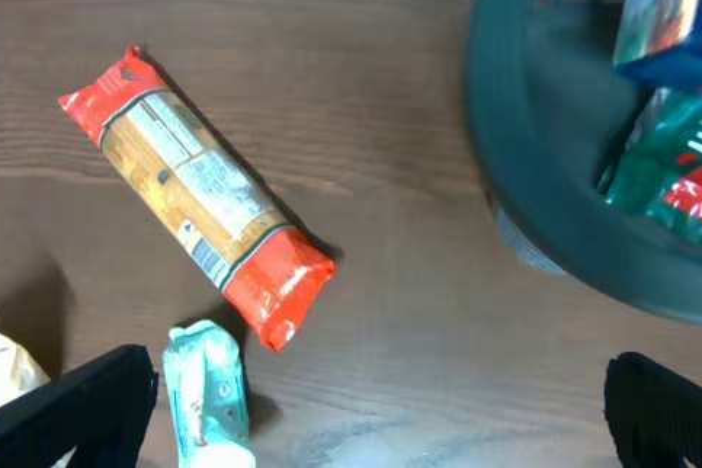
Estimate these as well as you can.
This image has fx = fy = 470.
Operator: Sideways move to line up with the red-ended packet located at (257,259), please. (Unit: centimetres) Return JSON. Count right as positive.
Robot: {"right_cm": -9.5}
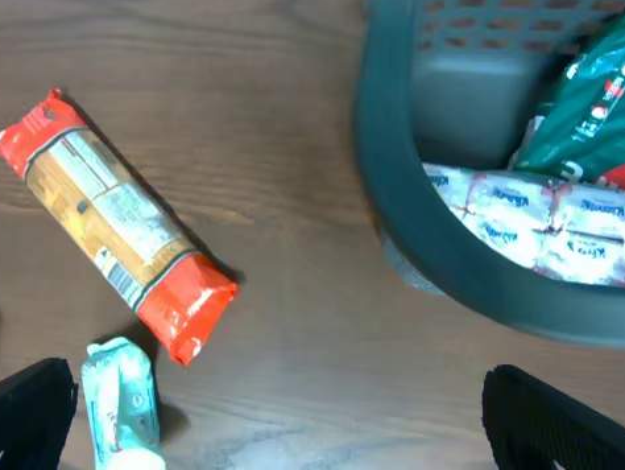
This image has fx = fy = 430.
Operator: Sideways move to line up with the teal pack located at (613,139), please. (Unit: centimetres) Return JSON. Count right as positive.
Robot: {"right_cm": 24.2}
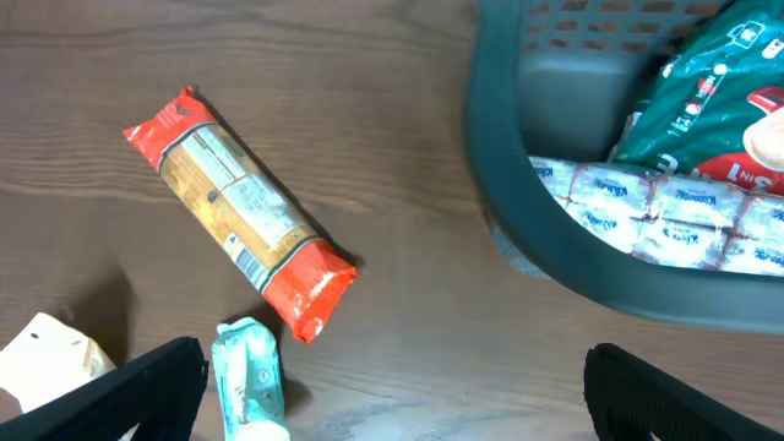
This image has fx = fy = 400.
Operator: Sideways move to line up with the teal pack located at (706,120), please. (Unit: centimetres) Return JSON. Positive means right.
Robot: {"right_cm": 24.1}
